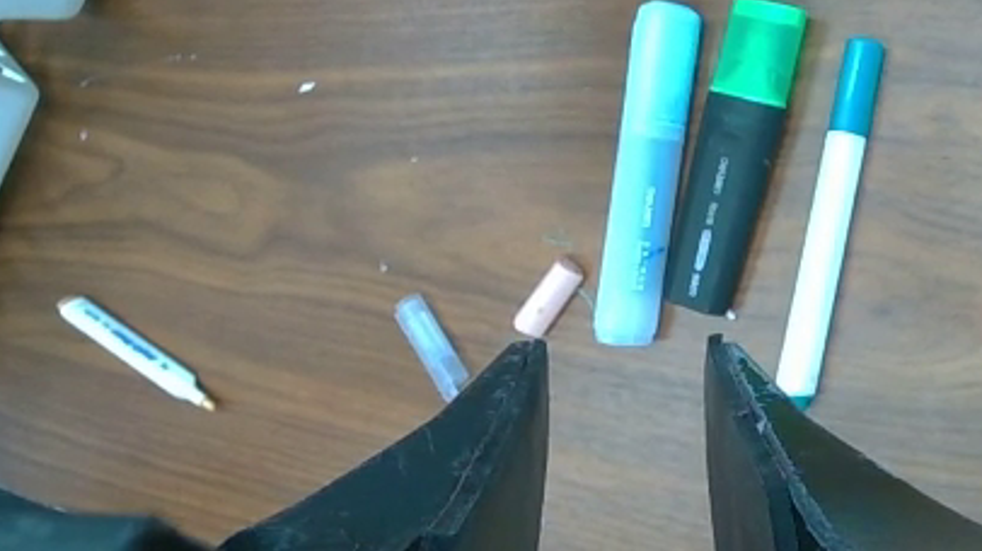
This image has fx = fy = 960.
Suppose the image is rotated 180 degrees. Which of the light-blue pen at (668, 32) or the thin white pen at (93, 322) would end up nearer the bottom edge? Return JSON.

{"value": "the light-blue pen"}

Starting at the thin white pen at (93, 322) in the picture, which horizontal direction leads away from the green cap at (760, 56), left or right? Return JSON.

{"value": "left"}

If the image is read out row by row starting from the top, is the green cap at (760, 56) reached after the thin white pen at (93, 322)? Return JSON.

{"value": "no"}

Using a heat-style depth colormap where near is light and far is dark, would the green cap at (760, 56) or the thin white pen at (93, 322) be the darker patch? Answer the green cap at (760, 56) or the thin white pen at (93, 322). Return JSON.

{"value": "the thin white pen"}

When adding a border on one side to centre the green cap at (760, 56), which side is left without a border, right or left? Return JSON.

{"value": "left"}

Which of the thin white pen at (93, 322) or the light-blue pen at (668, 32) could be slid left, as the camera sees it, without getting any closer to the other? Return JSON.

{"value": "the thin white pen"}

